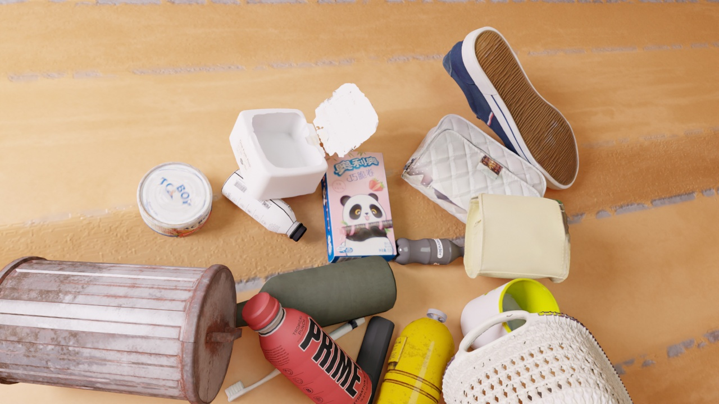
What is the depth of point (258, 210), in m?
0.635
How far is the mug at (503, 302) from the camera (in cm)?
65.5
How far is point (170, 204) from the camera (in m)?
0.604
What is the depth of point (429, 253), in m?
0.683
